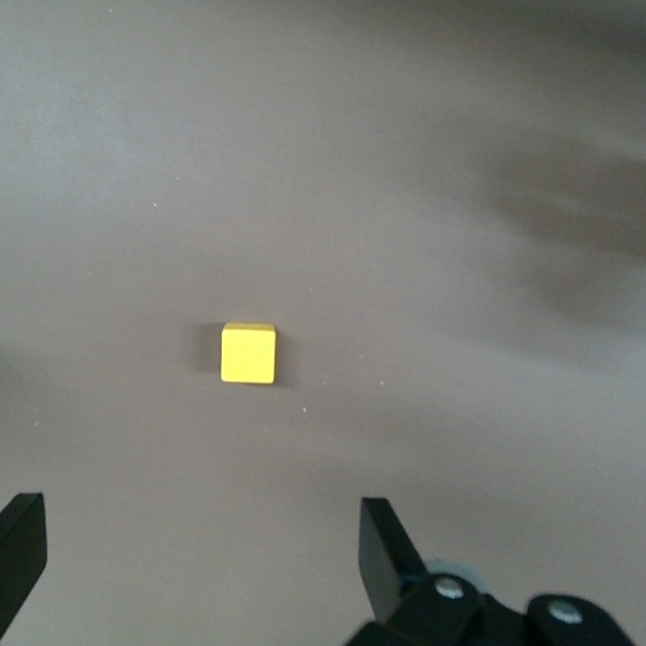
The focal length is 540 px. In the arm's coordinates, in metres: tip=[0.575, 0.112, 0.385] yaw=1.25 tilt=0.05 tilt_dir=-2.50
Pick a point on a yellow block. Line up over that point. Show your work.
Yellow block: pixel (247, 341)
Where the gripper would land: (243, 346)
Offset right in the picture ≈ 0.004 m
Offset up in the picture ≈ 0.003 m
Picture right, in the arm's axes = (cos(yaw), sin(yaw)) = (cos(1.25), sin(1.25)) = (0.315, 0.949)
Picture up, in the arm's axes = (-sin(yaw), cos(yaw)) = (-0.949, 0.315)
Move = offset right × picture right + offset up × picture up = 0.004 × (0.315, 0.949) + 0.003 × (-0.949, 0.315) = (-0.002, 0.005) m
Target = tip + move = (0.575, 0.112) + (-0.002, 0.005) = (0.573, 0.117) m
Length of the move = √((-0.002)² + 0.005²) = 0.005 m
Lined up before moving (within 0.02 m)? 0.005 < 0.02, so yes
